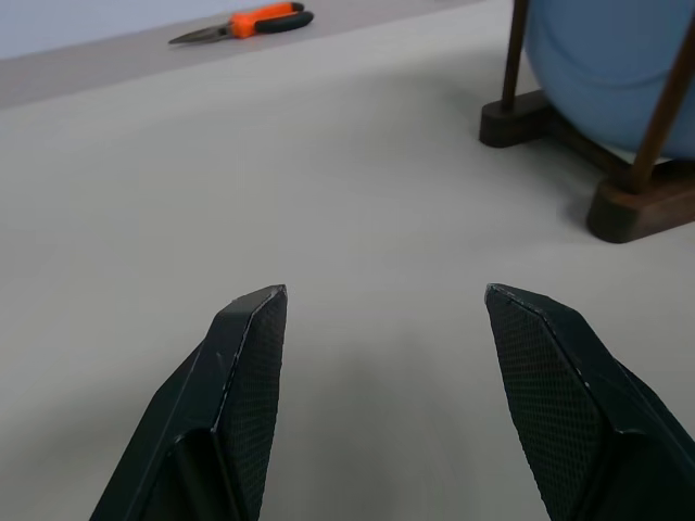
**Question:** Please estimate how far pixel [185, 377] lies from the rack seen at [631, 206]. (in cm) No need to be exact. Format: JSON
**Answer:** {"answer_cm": 19}

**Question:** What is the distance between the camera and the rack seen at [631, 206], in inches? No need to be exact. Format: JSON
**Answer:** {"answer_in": 7}

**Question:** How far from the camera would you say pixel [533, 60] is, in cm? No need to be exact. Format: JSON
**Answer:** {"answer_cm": 22}

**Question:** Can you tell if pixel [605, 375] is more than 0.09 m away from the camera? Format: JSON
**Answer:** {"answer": false}

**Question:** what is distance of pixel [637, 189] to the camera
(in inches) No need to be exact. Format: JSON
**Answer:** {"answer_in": 7}

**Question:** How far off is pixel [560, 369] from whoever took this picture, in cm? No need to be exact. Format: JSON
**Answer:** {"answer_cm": 7}

